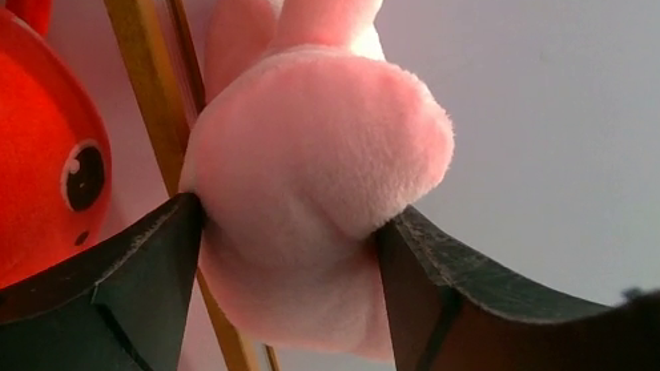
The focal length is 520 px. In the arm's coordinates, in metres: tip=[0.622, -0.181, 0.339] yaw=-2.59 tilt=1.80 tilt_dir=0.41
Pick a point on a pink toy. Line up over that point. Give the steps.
Pink toy: at (320, 138)
Spot straight below the gripper: (42, 256)
Error right in the picture ≈ -0.001 m
Error up in the picture ≈ -0.029 m (as if seen from straight overhead; perspective puts the point's pixel above the landing spot)
Picture right, in the arm's axes = (cos(yaw), sin(yaw)) = (cos(-2.59), sin(-2.59)) = (-0.852, -0.524)
Picture up, in the arm's axes = (-sin(yaw), cos(yaw)) = (0.524, -0.852)
Move = error right × picture right + error up × picture up = -0.001 × (-0.852, -0.524) + (-0.029) × (0.524, -0.852) = (-0.014, 0.025) m
Goal = tip + move = (0.622, -0.181) + (-0.014, 0.025) = (0.608, -0.156) m
Length of the move = √((-0.014)² + 0.025²) = 0.029 m
Already lined up (within 0.02 m)? 0.029 ≥ 0.02, so no
